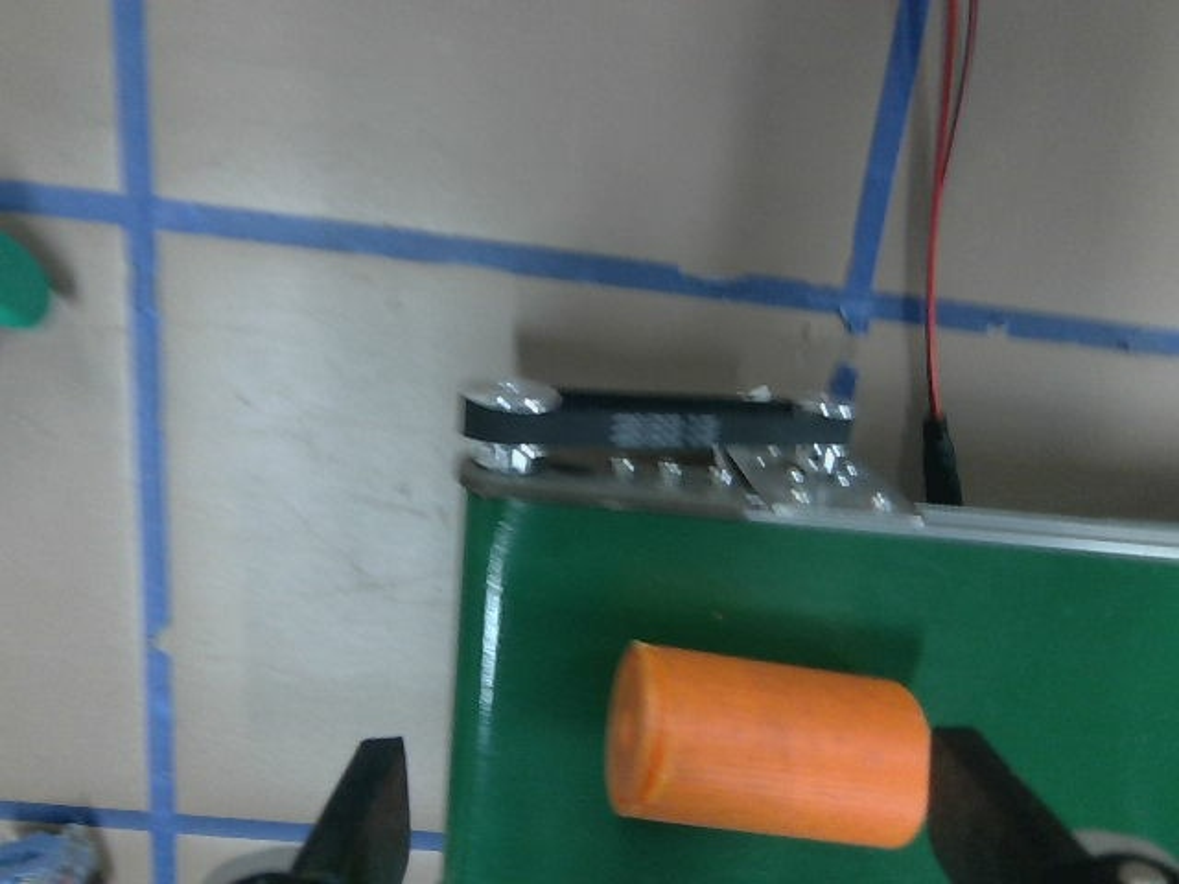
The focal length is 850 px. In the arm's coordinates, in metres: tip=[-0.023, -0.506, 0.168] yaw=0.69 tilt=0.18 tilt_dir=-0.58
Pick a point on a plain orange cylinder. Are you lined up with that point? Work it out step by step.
Plain orange cylinder: at (739, 744)
Spot straight below the gripper: (615, 537)
Gap right in the picture ≈ 0.033 m
Gap up in the picture ≈ -0.050 m
Picture right, in the arm's axes = (cos(yaw), sin(yaw)) = (cos(0.69), sin(0.69)) = (0.771, 0.637)
Picture up, in the arm's axes = (-sin(yaw), cos(yaw)) = (-0.637, 0.771)
Move = gap right × picture right + gap up × picture up = 0.033 × (0.771, 0.637) + (-0.050) × (-0.637, 0.771) = (0.057, -0.018) m
Target = tip + move = (-0.023, -0.506) + (0.057, -0.018) = (0.034, -0.524) m
Length of the move = √(0.057² + (-0.018)²) = 0.060 m
Lined up (within 0.02 m)? 0.060 ≥ 0.02, so no
